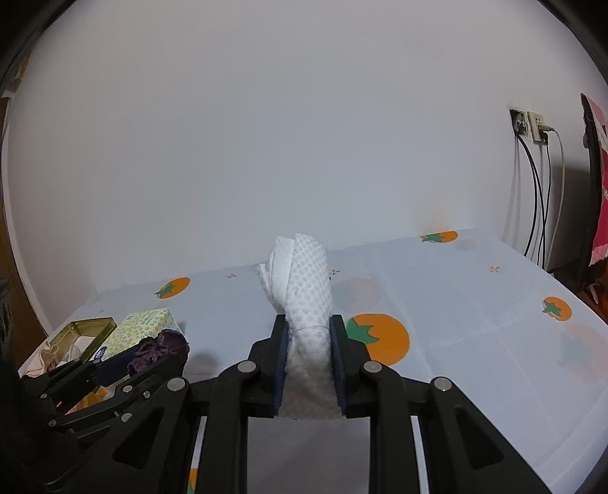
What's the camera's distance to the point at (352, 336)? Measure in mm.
about 230 mm
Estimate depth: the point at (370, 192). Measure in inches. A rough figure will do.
about 16 in
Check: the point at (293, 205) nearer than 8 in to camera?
no
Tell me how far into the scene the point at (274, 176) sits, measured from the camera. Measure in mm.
about 389 mm
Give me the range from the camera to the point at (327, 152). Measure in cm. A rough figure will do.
about 37 cm
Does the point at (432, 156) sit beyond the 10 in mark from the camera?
yes
